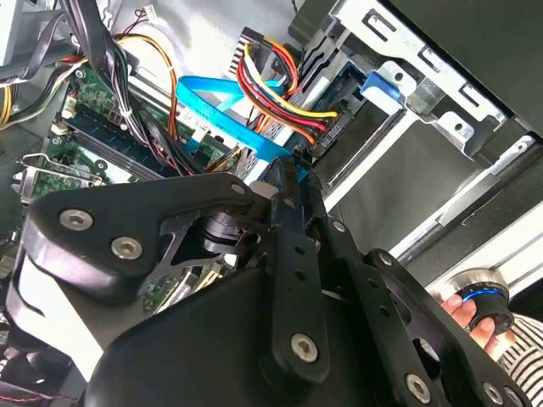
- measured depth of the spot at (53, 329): 7 centimetres
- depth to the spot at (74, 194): 7 centimetres
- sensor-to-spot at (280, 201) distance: 12 centimetres
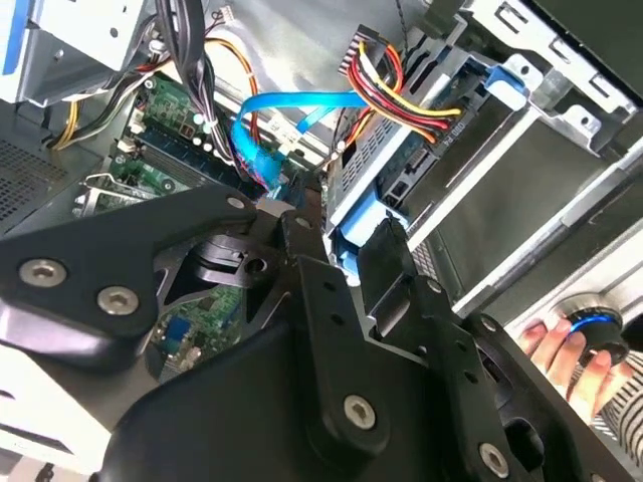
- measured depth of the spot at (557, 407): 9 centimetres
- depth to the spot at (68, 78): 19 centimetres
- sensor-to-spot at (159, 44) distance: 26 centimetres
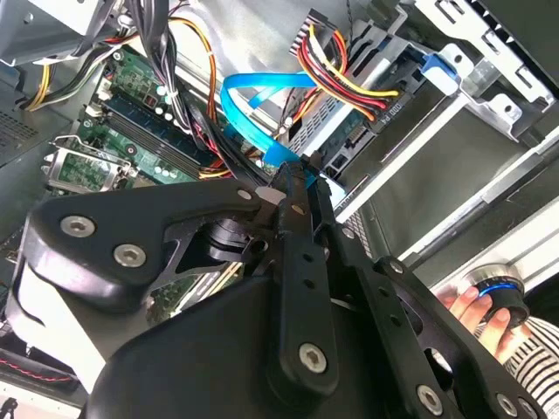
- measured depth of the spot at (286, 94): 31 centimetres
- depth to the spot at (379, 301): 9 centimetres
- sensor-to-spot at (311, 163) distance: 16 centimetres
